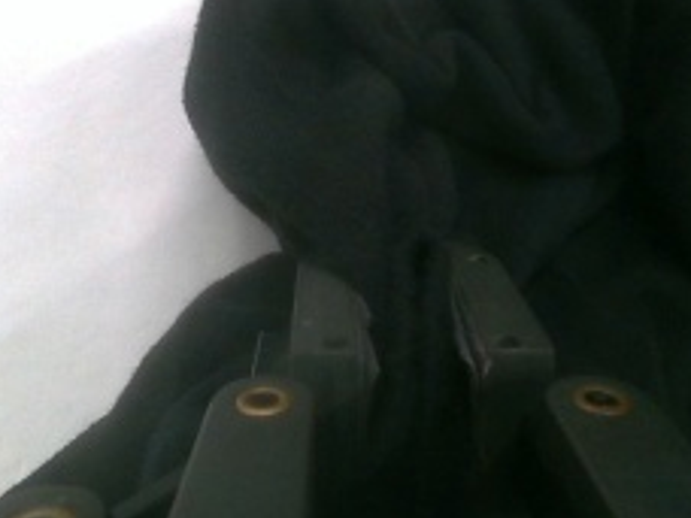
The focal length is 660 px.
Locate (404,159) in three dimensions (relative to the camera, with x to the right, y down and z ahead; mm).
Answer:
(11, -19, 125)

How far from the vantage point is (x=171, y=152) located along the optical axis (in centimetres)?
16.9

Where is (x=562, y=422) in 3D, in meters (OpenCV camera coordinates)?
(0.022, 0.017, 0.069)

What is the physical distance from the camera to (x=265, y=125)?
11.6cm

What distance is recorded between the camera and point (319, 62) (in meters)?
0.125

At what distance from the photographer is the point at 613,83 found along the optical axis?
16.4 centimetres

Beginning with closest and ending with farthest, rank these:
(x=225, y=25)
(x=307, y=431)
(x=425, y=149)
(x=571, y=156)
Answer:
(x=307, y=431) < (x=225, y=25) < (x=425, y=149) < (x=571, y=156)

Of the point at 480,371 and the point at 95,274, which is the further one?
the point at 95,274

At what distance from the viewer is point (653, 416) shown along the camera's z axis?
6.9cm

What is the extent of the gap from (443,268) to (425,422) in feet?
0.085

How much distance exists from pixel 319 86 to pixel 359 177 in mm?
22

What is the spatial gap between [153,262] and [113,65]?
0.196 ft

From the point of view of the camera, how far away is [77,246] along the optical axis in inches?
5.95

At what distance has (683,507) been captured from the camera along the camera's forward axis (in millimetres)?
57

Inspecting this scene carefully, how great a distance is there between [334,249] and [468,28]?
7.8 centimetres

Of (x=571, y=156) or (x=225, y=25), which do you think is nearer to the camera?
(x=225, y=25)

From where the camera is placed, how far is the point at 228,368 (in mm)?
107

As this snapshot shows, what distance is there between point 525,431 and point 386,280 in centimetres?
3.2

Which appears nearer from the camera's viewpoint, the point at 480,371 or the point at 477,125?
the point at 480,371

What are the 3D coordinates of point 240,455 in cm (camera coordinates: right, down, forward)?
(-1.0, 1.9, 6.3)

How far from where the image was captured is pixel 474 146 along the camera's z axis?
0.508ft

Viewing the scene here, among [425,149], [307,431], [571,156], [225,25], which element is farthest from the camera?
[571,156]
